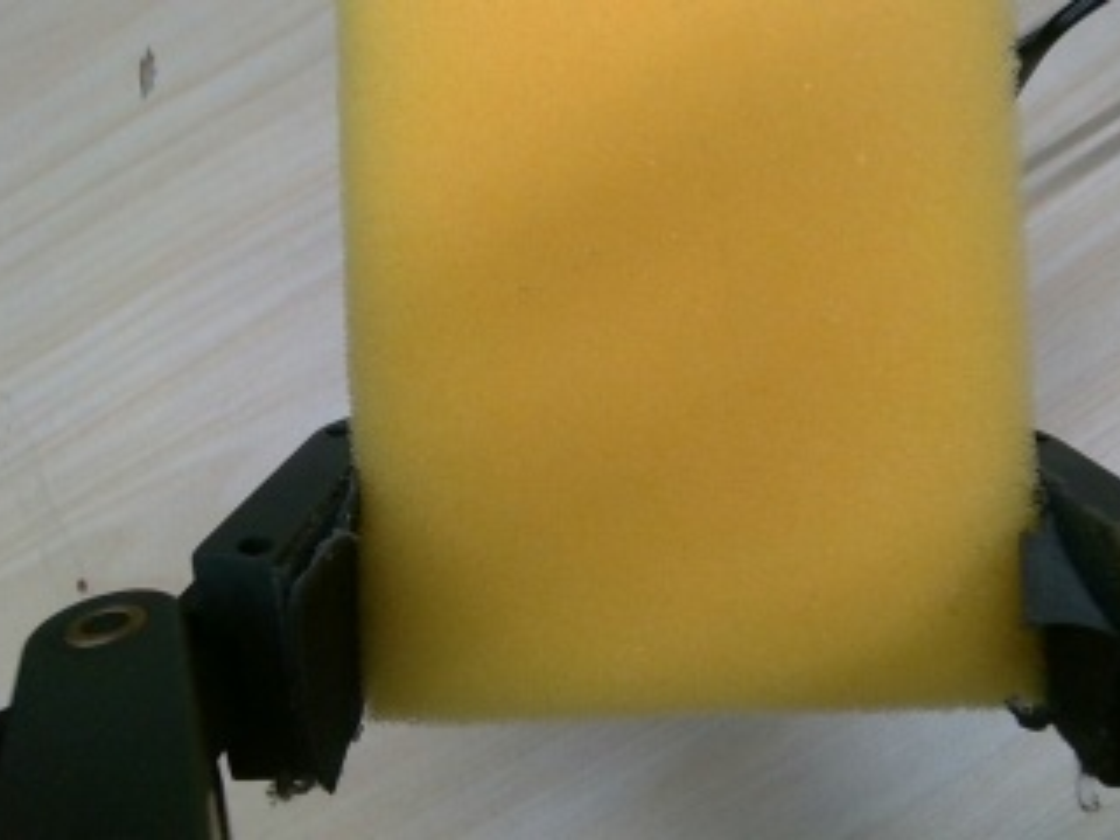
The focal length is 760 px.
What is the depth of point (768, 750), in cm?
16.8
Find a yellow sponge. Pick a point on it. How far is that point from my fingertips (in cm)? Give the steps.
Where the fingertips would meet: at (681, 463), depth ≈ 11.2 cm
Yellow sponge: at (680, 211), depth ≈ 7.8 cm
Forward = object depth − fingertip depth = 7.8 − 11.2 = -3.4 cm
Right of the fingertips ≈ -0.3 cm
Down from the fingertips ≈ -2.8 cm
Straight-line distance = √(forward² + right² + down²) = √((-3.4)² + (-0.3)² + (-2.8)²) = 4.4 cm
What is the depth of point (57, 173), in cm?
22.3
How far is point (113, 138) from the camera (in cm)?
22.3
